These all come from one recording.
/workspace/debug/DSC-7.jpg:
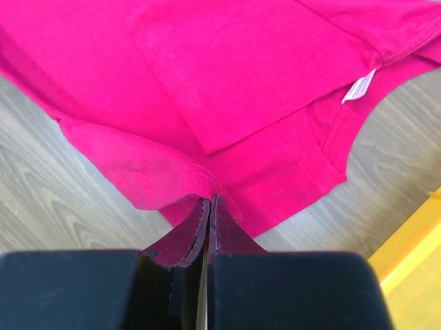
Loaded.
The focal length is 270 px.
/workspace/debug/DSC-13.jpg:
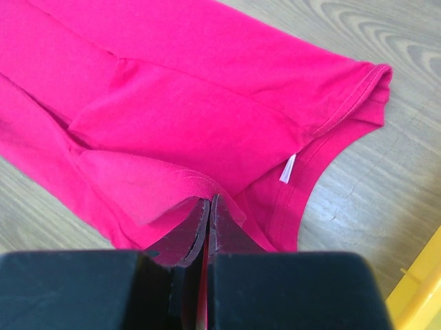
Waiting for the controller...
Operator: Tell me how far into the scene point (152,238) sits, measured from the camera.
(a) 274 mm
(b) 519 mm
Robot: (a) 274 mm
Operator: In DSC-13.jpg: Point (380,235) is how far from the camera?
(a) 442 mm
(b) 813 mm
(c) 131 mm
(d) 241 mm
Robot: (d) 241 mm
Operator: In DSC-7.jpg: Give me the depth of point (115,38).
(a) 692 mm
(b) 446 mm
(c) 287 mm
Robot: (c) 287 mm
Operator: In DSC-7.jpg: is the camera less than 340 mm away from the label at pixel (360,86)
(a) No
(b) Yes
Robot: (b) Yes
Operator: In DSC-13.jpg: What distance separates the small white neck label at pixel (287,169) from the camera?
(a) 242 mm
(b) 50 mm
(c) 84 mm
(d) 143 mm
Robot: (a) 242 mm
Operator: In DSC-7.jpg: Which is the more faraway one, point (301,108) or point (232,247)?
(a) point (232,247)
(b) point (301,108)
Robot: (b) point (301,108)
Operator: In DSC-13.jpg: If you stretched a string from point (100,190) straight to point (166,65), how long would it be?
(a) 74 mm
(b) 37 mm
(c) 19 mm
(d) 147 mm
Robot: (d) 147 mm
